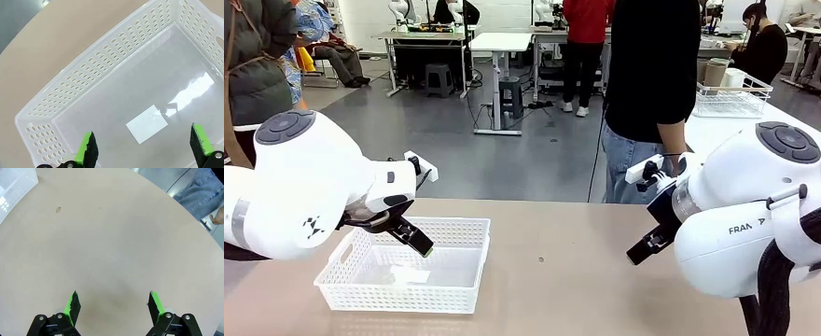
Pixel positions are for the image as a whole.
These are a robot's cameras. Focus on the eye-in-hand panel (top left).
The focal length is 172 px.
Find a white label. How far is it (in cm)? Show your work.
Location: (146, 124)
Edges: (132, 134), (160, 114)
Size in the image = sqrt((160 - 132)^2 + (134 - 114)^2) = 34 px
Real size ≈ 5.1 cm
Depth = focal length * real size / size in the image = 172 * 5.1 / 34 = 25.8 cm
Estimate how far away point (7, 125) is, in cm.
26.1
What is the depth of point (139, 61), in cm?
26.1
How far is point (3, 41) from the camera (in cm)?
123.6
